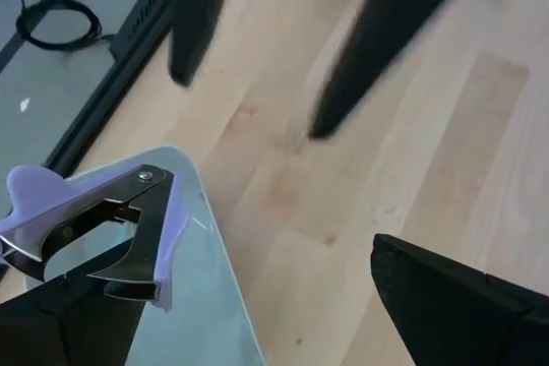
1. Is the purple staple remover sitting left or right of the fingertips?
Left, that's it.
